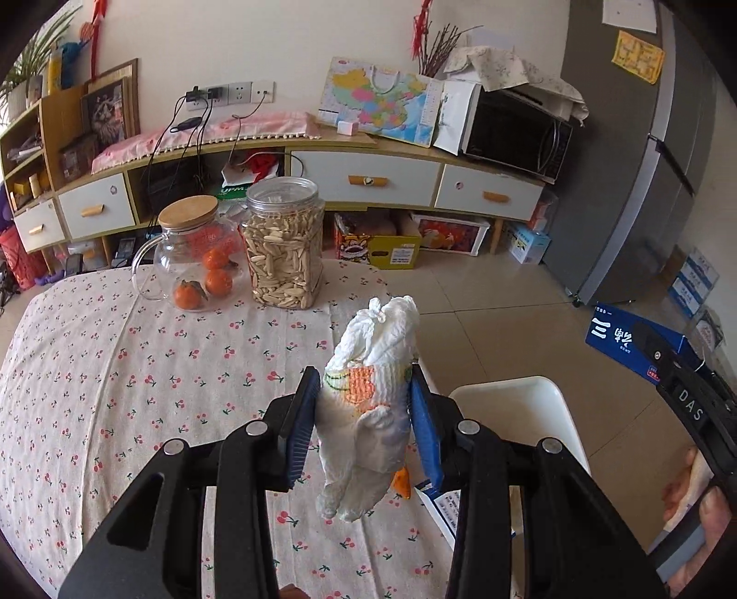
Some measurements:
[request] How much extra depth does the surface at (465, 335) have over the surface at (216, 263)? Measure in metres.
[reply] 0.48 metres
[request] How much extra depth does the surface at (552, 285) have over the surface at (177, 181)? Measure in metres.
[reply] 0.36 metres
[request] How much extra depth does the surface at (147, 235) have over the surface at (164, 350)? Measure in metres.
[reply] 0.49 metres
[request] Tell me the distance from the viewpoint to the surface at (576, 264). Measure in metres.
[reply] 0.97 metres
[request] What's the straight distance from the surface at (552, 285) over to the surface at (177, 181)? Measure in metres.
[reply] 1.54 metres
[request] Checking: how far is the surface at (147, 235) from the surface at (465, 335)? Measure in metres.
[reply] 1.13 metres
